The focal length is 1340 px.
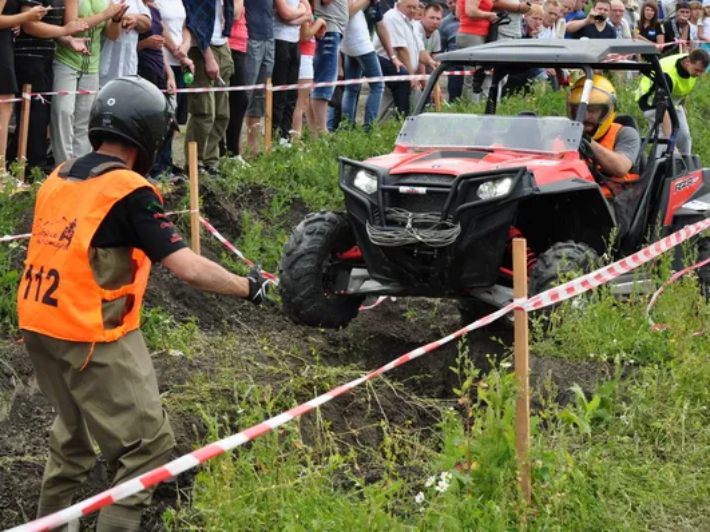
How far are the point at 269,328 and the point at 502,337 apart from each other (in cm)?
172

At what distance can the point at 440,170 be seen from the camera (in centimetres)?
813

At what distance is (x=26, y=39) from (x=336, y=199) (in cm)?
322

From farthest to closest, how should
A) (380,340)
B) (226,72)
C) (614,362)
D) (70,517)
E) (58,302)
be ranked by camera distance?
(226,72) > (380,340) > (614,362) > (58,302) > (70,517)

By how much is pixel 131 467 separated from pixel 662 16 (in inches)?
840

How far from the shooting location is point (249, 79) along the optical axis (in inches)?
514

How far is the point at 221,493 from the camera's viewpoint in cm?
547

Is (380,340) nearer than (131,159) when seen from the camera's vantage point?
No

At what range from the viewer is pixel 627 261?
779cm

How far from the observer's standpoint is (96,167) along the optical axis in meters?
5.28

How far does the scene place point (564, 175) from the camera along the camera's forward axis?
8518 mm

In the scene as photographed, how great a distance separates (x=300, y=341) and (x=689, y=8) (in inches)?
590

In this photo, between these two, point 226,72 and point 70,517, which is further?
point 226,72

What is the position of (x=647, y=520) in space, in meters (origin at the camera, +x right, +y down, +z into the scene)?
(1.29, 1.12, 5.89)

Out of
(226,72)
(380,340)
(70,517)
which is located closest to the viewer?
(70,517)

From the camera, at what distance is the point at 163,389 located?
7.53 meters

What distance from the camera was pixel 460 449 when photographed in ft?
18.7

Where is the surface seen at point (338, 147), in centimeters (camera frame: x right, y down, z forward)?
(-16, -120, 1351)

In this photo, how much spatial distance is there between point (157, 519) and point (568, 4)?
1420 centimetres

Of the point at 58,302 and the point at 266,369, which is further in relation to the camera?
the point at 266,369

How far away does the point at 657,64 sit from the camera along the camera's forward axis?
31.6 feet

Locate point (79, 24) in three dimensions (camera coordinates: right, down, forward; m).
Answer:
(-2.24, -1.96, 10.86)

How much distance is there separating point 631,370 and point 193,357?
2671mm
